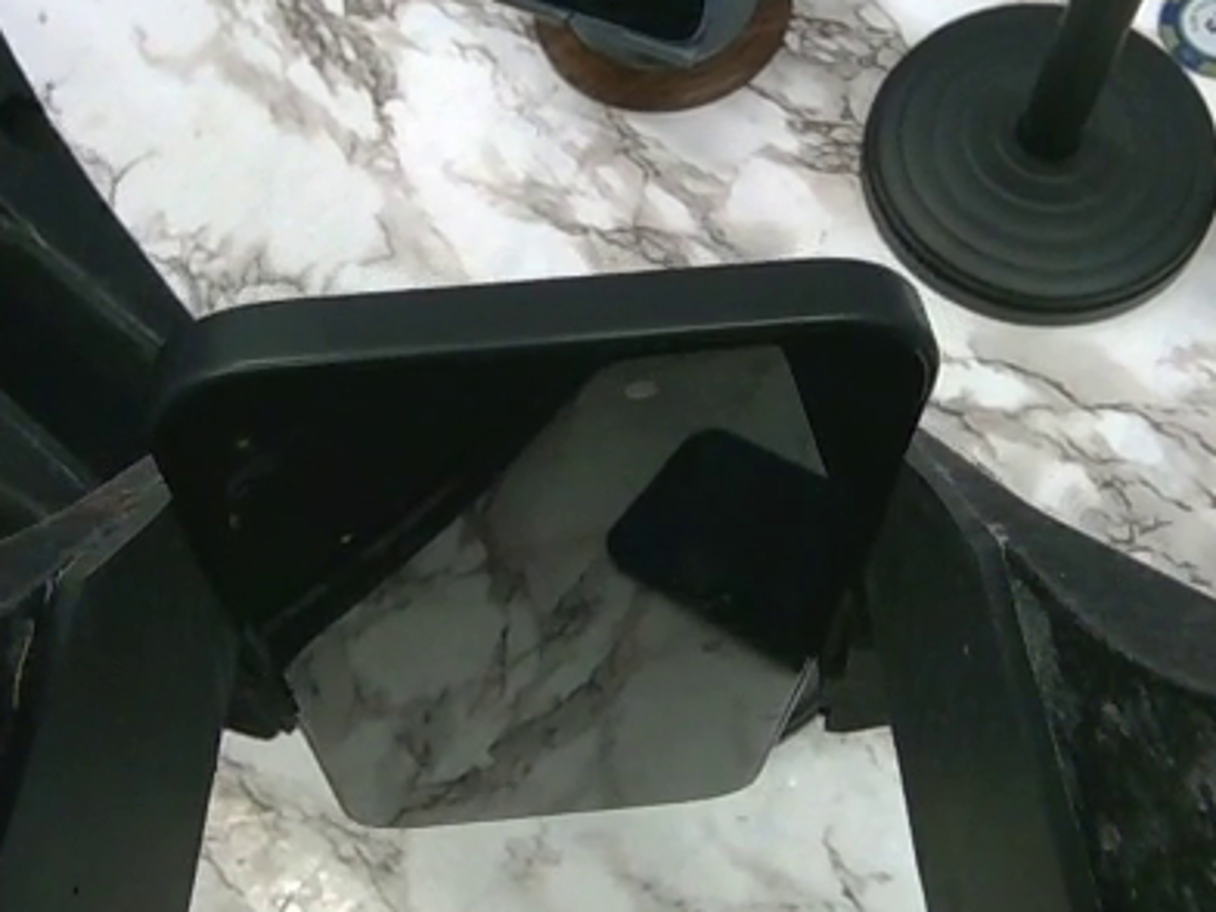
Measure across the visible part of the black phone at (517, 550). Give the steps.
True size: about 7.0 cm
Opposite edges: (213, 575), (874, 521)
Size in the image = sqrt((874 - 213)^2 + (575 - 521)^2) = 663 px
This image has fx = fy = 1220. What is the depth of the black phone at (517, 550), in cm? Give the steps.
Distance = focal length * true size / size in the image = 1220 * 7.0 / 663 = 12.9 cm
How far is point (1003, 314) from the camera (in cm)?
37.9
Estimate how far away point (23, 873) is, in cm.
8.7
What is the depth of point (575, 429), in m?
0.11
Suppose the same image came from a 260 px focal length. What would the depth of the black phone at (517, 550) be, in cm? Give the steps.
Distance = focal length * true size / size in the image = 260 * 7.0 / 663 = 2.7 cm
